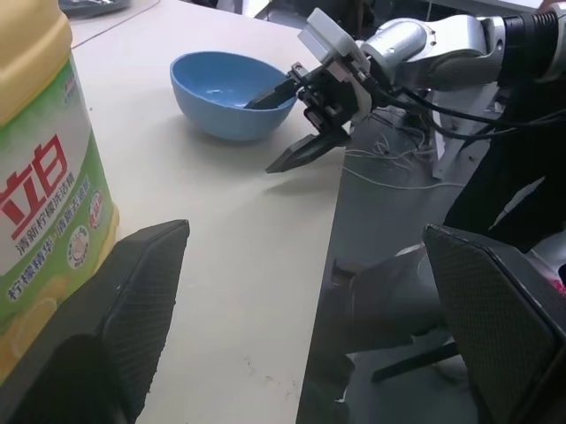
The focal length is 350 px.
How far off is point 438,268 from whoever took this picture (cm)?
9.5
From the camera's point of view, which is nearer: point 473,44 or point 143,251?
point 143,251
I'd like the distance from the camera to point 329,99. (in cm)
32.1
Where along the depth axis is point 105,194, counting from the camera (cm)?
20.0
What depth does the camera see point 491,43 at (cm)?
30.3
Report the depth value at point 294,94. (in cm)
35.1
